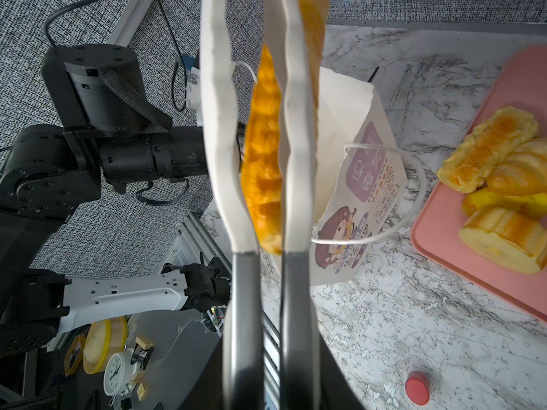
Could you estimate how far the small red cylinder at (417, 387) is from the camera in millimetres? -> 332
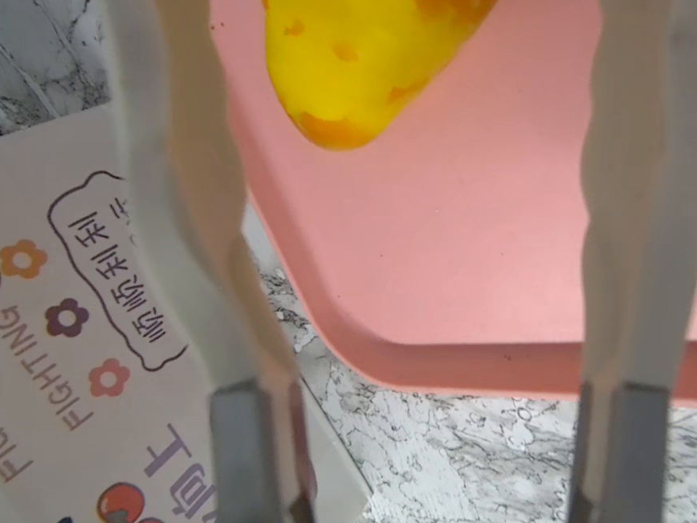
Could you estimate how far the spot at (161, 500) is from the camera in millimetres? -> 214
